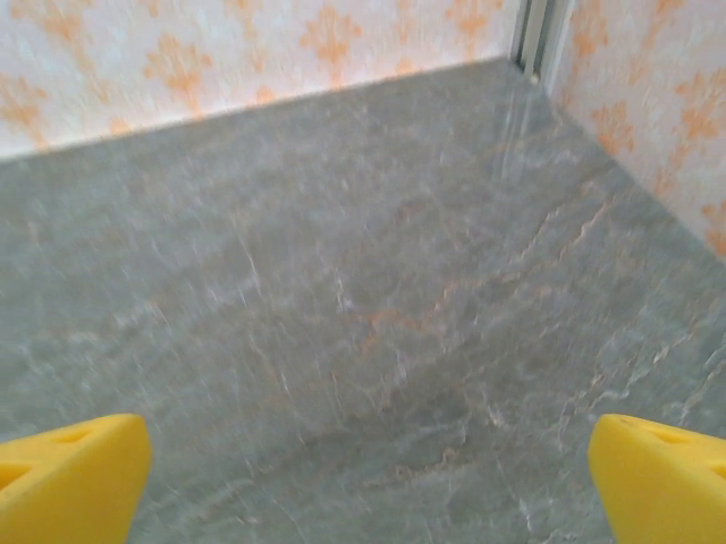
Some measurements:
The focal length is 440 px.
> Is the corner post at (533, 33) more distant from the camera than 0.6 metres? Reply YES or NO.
NO
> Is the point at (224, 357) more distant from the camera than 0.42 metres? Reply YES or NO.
NO
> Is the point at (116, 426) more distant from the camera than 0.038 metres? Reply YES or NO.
YES
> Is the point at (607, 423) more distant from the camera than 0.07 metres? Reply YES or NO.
YES
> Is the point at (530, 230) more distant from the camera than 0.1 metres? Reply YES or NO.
YES
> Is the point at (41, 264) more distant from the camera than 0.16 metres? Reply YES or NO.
YES
